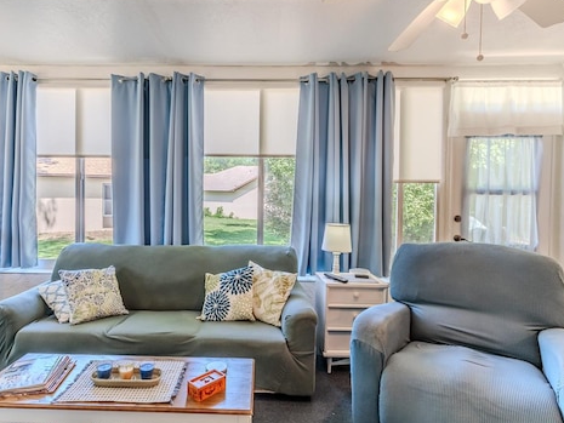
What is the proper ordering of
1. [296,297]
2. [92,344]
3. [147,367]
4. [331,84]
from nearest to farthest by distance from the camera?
1. [147,367]
2. [92,344]
3. [296,297]
4. [331,84]

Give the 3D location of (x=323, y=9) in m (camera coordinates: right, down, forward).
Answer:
(0.25, -1.27, 2.22)

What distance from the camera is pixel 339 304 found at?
8.82ft

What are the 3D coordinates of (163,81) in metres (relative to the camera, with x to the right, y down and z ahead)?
(-1.08, -1.17, 3.10)

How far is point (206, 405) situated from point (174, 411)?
132 mm

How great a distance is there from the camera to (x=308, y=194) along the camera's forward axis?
10.4 feet

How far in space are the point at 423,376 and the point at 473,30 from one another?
236 cm

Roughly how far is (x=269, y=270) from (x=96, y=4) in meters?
2.13

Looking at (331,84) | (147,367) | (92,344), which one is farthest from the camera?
(331,84)

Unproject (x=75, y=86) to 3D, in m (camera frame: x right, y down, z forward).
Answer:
(-1.94, -1.17, 3.14)

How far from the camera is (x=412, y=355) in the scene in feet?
6.10

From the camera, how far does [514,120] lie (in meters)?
3.33

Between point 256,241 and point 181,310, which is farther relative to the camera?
point 256,241

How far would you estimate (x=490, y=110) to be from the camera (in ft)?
10.9

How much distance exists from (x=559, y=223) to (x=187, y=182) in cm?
337

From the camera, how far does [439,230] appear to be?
11.3 feet

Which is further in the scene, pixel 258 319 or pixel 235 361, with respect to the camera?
pixel 258 319

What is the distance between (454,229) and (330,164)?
1.33 metres

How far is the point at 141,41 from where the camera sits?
2663 millimetres

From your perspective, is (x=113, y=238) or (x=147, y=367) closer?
(x=147, y=367)

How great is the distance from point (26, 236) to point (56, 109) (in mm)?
1218

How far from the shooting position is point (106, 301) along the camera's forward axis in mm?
2444

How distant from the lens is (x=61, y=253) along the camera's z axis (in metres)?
2.77
